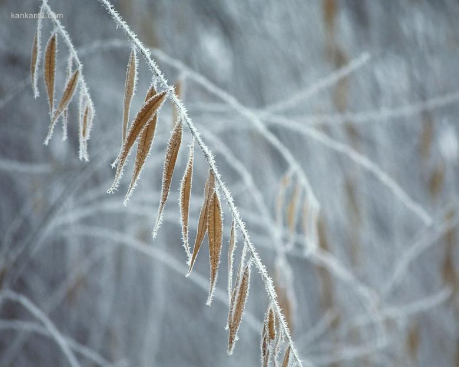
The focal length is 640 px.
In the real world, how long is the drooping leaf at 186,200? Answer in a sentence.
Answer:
That's around 0.07 m.
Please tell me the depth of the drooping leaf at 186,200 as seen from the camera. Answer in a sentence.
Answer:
I'd estimate 0.33 m.
